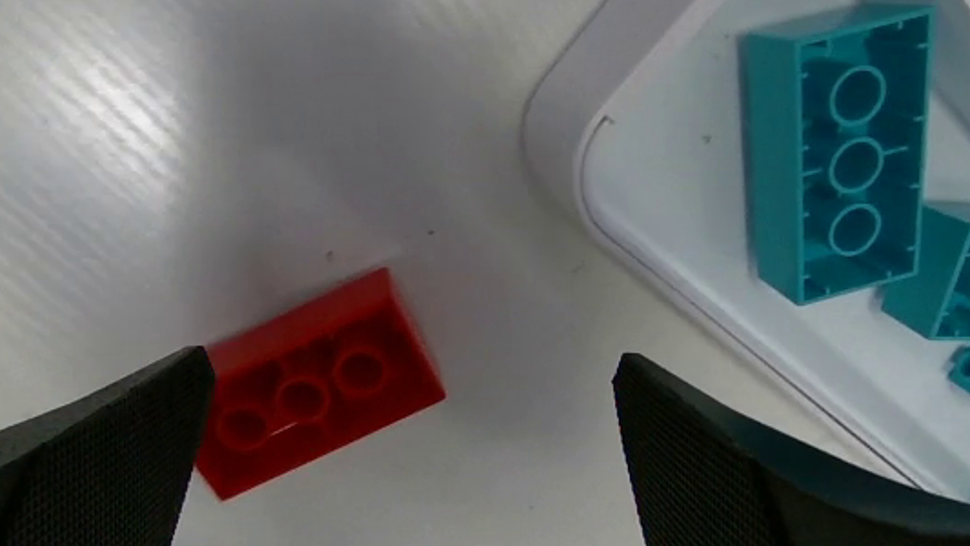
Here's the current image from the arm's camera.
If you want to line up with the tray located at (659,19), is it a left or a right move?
right
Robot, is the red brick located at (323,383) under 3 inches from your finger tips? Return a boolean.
True
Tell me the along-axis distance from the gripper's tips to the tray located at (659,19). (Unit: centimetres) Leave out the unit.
4.1
